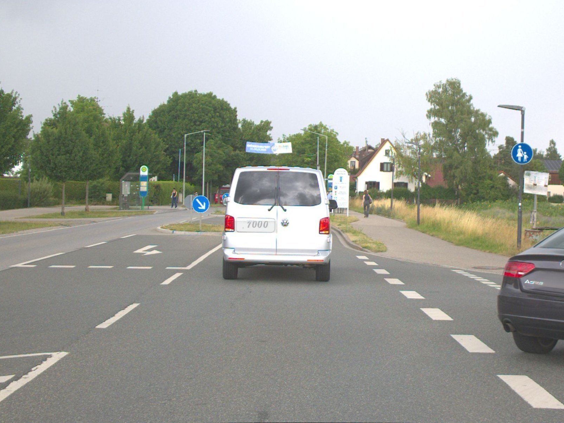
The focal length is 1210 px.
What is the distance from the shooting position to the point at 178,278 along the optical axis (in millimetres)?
20548

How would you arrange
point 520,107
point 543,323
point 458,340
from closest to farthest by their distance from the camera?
point 543,323, point 458,340, point 520,107

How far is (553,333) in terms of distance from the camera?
10274mm

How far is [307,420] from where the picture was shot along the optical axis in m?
7.99

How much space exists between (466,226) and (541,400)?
4034 centimetres

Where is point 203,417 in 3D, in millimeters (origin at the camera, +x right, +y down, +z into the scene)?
(-523, 1369, 8083)

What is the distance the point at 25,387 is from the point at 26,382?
0.73ft

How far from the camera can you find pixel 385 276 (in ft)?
73.1

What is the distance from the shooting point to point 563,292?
10238 millimetres

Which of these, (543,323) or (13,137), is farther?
(13,137)

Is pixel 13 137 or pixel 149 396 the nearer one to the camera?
pixel 149 396

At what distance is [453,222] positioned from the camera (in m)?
50.3

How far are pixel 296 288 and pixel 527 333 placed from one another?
28.8 feet

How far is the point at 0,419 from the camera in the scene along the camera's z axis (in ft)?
26.0

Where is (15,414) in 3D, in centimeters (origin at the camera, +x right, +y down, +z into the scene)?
(-179, 135, 816)

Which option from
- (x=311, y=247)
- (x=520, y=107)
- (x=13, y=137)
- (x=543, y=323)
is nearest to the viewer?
(x=543, y=323)

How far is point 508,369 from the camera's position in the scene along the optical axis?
10.5m

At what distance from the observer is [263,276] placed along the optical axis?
69.9 feet

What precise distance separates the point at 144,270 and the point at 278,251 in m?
3.49

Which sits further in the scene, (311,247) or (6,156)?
(6,156)

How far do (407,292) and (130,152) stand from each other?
6024 centimetres

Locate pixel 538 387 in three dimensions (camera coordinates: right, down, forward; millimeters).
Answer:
(2060, 1402, 9671)

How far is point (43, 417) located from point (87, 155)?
61.2m
